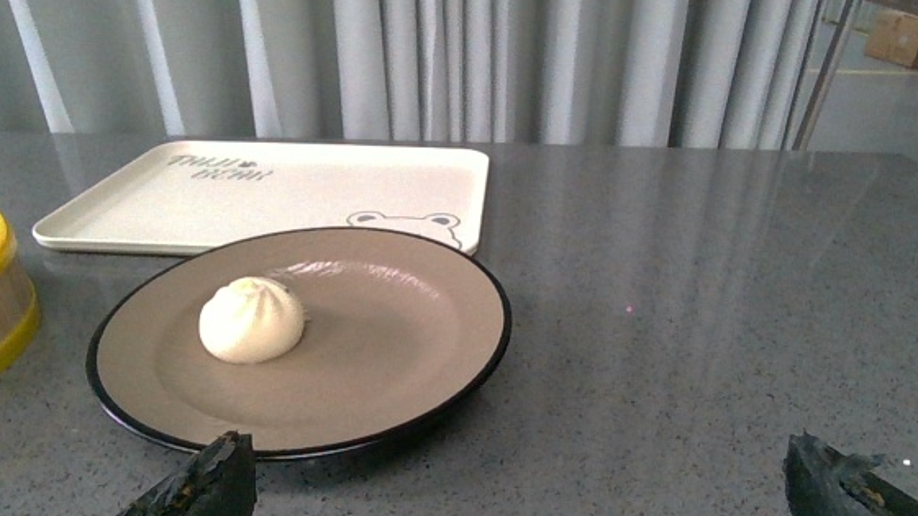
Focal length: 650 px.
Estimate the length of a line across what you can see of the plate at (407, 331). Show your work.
Real span ≈ 21.5 cm
Edges: (91, 383), (508, 305)
Apparent span = √((508 − 91)² + (383 − 305)²) = 424 px
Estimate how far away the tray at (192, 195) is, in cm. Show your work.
Real span ≈ 37.6 cm
Edges: (76, 198), (484, 198)
Apparent span = 484 − 76 = 408 px
Distance from the camera = focal length × real span / apparent span = 650 × 37.6 / 408 = 59.9 cm
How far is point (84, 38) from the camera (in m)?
0.78
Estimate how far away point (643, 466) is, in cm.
32.5
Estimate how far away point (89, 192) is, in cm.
60.6
